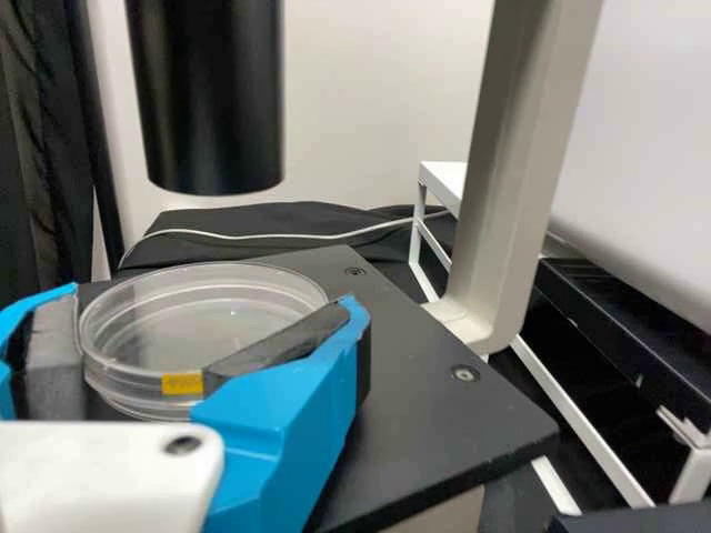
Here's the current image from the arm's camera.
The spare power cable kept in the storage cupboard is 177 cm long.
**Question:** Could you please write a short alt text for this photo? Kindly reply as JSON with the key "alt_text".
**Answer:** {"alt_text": "Blue gripper jaws with dark pads holding a clear round dish with a yellow label over a black platform, beneath a black cylinder."}

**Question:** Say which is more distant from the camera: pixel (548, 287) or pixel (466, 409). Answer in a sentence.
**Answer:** It would be pixel (548, 287).

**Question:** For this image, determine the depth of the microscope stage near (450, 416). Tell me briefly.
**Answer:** 7.2 inches, roughly.

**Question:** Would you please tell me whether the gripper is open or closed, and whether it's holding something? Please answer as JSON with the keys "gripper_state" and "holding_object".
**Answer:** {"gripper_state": "closed around an object", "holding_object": true}

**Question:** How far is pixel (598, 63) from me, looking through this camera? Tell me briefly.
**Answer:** 12.0 inches from the camera.

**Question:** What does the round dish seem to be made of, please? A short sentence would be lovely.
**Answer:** It seems to be made of clear plastic.

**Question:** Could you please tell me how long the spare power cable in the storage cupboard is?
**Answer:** 177 cm

